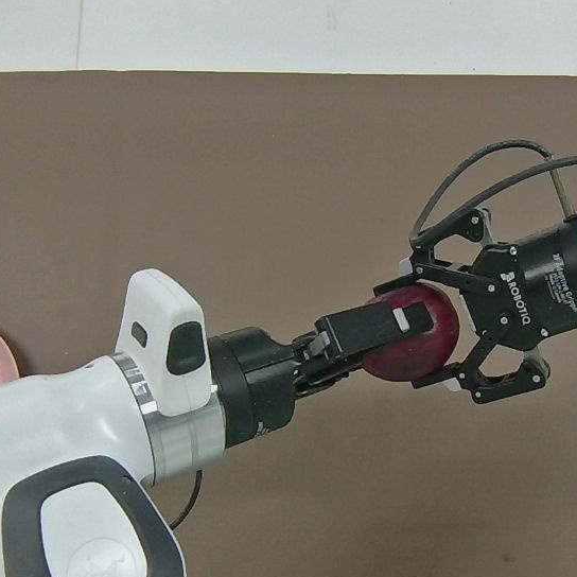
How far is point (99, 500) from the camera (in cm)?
38.7
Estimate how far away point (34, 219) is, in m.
0.896
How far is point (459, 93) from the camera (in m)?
0.930
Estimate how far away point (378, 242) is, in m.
0.899
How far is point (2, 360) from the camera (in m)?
0.859
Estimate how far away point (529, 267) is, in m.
0.505
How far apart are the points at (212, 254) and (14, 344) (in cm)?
25.8
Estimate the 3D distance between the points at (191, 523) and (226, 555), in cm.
5.5
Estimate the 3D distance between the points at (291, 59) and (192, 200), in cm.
22.6
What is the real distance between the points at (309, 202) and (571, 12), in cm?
42.9
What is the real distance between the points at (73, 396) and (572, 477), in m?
0.610
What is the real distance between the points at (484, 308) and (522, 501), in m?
0.386
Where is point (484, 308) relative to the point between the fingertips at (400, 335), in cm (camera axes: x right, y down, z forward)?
6.2, -1.9, -4.6
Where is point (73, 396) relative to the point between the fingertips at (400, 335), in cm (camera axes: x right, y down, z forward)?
-19.3, 4.0, -17.0
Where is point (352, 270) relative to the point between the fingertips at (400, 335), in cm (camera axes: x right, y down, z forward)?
-5.2, -8.8, 30.4
